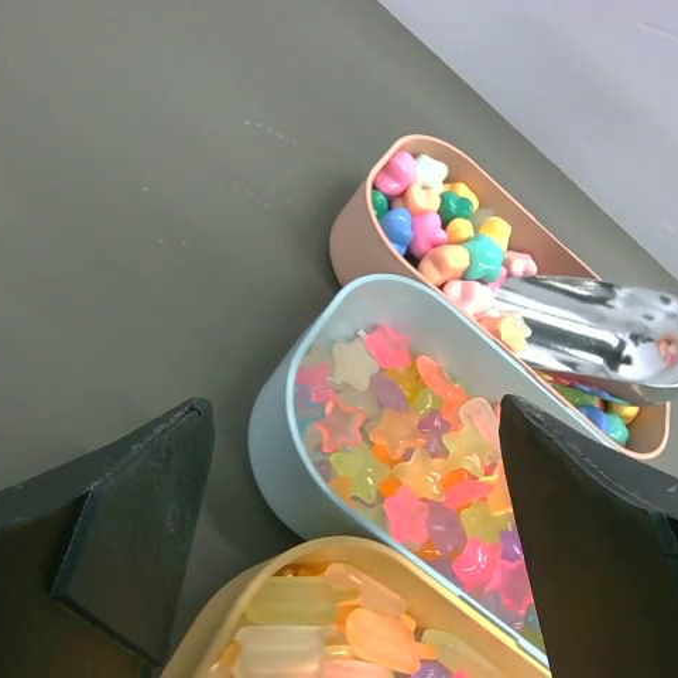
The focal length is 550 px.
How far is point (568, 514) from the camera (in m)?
0.10
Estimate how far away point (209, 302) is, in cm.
20.5
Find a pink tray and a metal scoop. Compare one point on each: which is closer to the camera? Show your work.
Pink tray: pixel (360, 247), depth ≈ 21.7 cm
Metal scoop: pixel (633, 342), depth ≈ 24.5 cm
Depths: 21.7 < 24.5
Closer to the camera: pink tray
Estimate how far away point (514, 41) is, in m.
0.44
